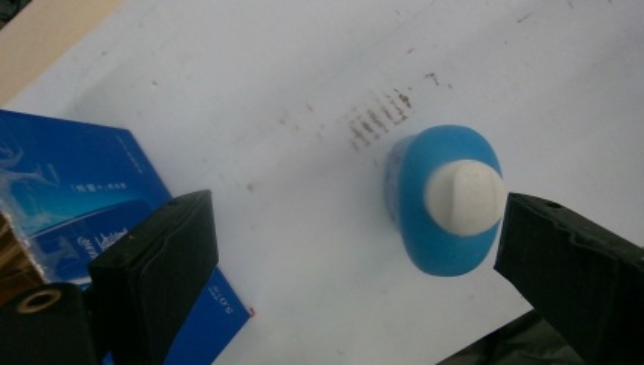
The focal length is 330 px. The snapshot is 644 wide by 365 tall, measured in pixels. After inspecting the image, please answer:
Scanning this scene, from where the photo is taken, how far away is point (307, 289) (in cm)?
34.6

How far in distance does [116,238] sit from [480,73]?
1.148ft

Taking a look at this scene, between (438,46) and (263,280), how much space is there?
11.62 inches

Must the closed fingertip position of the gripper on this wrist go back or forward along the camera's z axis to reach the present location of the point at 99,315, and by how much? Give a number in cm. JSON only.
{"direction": "back", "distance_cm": 5.2}

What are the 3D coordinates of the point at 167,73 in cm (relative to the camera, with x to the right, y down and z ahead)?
(-16.7, -11.8, 35.4)

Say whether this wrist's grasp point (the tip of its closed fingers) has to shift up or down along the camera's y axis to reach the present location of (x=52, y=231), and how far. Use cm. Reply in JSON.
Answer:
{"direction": "down", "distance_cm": 2.5}

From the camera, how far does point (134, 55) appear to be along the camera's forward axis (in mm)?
358

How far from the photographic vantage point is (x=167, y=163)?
0.359 metres

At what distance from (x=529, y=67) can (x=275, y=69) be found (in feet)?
0.801

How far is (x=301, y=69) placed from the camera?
0.335 meters

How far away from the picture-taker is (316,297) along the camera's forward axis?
1.132ft

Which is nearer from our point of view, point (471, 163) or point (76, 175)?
point (471, 163)

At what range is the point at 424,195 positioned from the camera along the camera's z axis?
15.1 cm

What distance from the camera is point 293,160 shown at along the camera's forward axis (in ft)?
1.117

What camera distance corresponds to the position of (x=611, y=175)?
302mm

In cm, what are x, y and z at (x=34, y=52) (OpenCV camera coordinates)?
(-34.0, -15.4, 38.6)

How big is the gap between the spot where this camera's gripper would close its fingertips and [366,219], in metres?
0.225

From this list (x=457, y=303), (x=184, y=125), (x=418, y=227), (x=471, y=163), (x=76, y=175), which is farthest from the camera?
(x=184, y=125)

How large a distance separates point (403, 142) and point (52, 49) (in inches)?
16.27

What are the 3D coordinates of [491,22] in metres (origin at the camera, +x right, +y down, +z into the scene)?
(0.160, -0.152, 0.309)

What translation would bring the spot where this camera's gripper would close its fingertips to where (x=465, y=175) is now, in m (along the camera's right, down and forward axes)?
(0.048, -0.010, 0.019)

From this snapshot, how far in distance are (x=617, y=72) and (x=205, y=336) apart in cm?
43.4

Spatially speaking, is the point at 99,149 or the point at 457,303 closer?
the point at 99,149

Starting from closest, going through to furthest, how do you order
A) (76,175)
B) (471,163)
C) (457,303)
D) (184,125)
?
1. (471,163)
2. (76,175)
3. (457,303)
4. (184,125)

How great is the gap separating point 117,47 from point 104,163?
0.150 m

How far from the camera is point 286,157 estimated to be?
341mm

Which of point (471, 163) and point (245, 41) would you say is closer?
point (471, 163)
